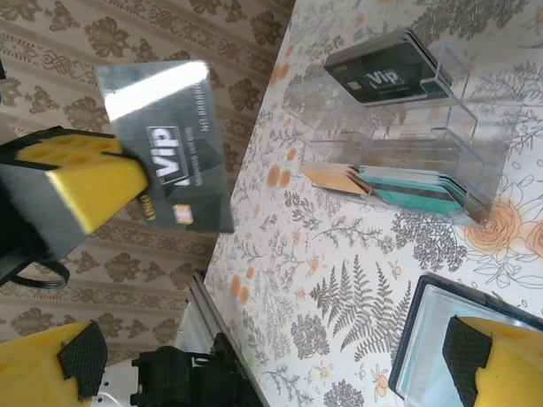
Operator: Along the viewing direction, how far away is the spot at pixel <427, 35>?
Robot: 35.3 centimetres
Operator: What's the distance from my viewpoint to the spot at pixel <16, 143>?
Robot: 18.5 centimetres
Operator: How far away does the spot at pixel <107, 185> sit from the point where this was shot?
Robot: 16.4 centimetres
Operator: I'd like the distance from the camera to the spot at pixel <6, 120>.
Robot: 57.0 centimetres
